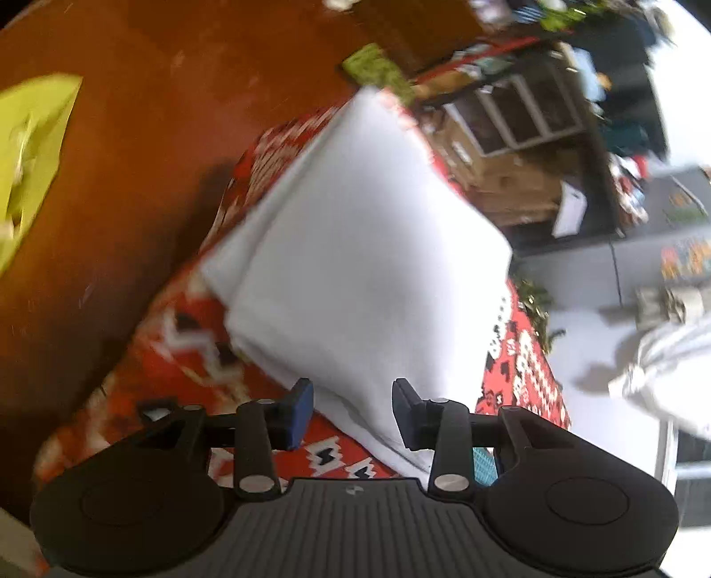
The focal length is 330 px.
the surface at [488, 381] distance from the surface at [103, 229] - 729 mm
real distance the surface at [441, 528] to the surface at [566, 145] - 1917 mm
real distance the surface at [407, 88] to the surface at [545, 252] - 1107 mm
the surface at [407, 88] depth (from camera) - 1149 mm
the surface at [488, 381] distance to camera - 408 mm
